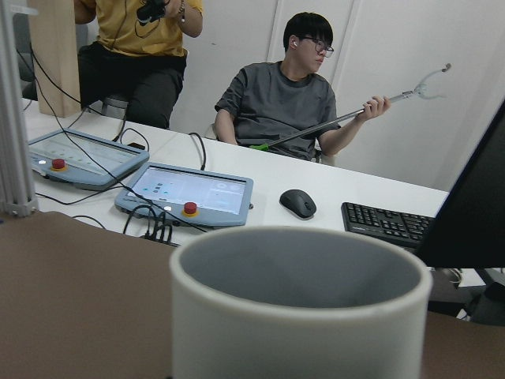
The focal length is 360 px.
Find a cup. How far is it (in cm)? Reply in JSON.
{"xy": [346, 291], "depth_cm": 14.8}
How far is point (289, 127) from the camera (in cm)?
157.9
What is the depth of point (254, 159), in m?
1.172
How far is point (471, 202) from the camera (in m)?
0.522
